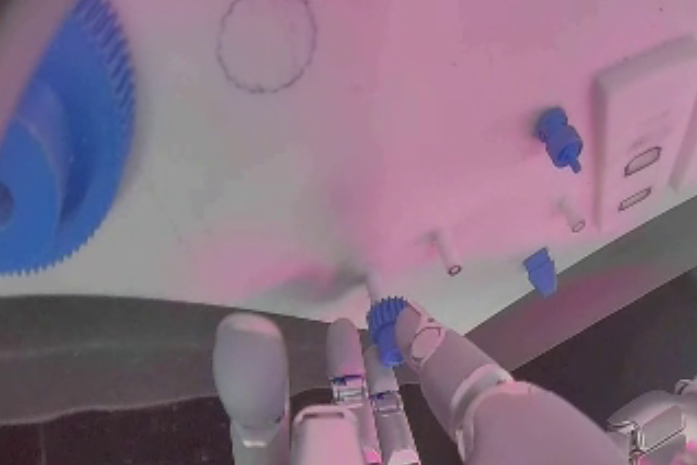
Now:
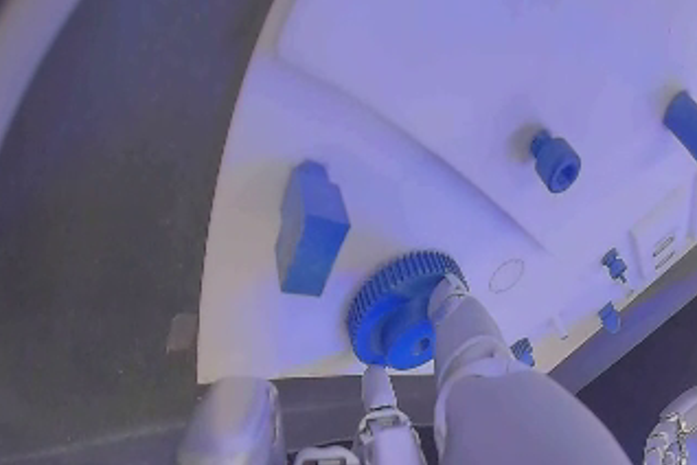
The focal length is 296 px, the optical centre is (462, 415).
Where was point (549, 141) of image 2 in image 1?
moved
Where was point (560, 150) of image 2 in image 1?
moved
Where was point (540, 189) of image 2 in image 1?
moved
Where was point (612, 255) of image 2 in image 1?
[558, 117]
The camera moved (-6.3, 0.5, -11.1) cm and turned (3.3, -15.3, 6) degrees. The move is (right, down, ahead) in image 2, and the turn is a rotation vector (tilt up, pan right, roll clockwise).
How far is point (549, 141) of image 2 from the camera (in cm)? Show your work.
Same point in image 1: it moved, so can't triangulate
Estimated depth ≈ 7.3 cm
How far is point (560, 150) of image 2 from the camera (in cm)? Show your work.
Same point in image 1: it moved, so can't triangulate
Estimated depth ≈ 7.2 cm
